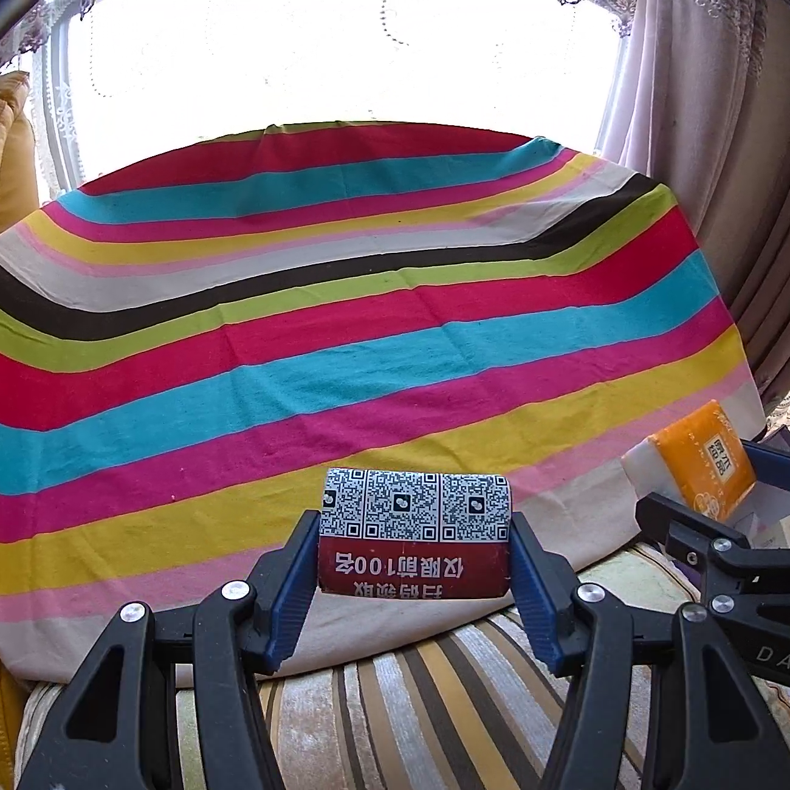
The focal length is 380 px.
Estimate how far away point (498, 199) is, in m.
0.511
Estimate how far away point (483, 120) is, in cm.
50.4
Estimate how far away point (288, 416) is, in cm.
25.4
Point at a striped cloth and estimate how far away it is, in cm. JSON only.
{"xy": [320, 341], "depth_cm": 30.6}
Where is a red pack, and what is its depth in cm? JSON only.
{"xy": [414, 532], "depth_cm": 10.4}
